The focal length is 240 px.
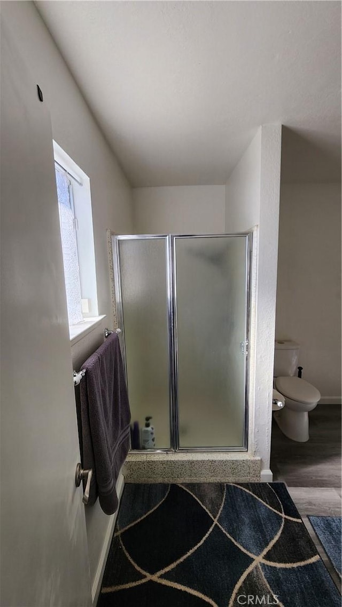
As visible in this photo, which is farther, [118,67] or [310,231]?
[310,231]

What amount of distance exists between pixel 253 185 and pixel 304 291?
151 centimetres

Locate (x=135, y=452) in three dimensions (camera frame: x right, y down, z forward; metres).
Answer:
(-0.27, 1.15, 1.89)

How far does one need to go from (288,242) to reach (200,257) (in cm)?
136

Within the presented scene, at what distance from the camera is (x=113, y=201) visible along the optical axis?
5.69ft

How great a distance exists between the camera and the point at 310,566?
1239mm

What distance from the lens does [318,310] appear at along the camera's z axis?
8.80 feet

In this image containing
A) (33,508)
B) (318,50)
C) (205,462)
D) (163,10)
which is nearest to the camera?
(33,508)

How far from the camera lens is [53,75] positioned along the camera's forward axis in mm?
880

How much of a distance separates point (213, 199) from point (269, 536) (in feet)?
8.91

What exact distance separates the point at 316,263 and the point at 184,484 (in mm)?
2426

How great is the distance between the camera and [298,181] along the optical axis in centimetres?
248

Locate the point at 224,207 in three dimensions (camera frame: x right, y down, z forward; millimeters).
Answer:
(571, -1026, 2604)

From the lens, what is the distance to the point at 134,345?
1.87 m

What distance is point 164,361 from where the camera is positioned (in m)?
1.88

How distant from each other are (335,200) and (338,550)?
9.23ft

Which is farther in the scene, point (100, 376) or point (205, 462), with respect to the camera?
point (205, 462)

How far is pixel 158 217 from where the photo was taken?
103 inches

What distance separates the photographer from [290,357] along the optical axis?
2496 mm

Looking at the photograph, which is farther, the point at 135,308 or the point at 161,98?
the point at 135,308

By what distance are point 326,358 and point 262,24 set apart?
285cm

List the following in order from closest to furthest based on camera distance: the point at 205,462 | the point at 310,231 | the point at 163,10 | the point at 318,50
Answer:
the point at 163,10 → the point at 318,50 → the point at 205,462 → the point at 310,231

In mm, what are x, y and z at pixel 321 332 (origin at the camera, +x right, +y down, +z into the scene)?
(1662, 316, 2705)
